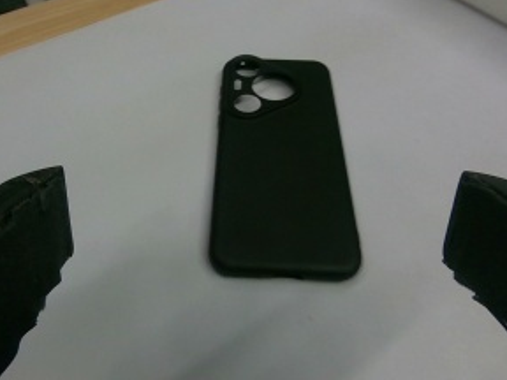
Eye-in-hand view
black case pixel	[284, 169]
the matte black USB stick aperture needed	not visible
